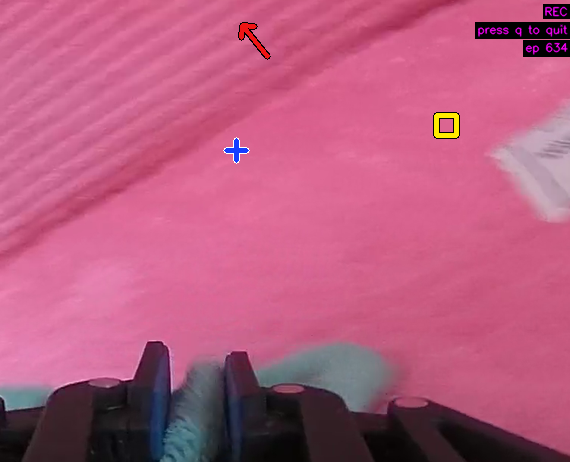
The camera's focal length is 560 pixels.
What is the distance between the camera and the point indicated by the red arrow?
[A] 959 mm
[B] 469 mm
[B]
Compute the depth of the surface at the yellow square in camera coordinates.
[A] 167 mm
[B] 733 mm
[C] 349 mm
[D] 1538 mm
[C]
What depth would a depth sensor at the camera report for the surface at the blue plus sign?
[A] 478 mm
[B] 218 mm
[A]
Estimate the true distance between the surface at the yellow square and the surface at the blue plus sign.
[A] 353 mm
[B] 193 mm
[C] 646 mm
[B]
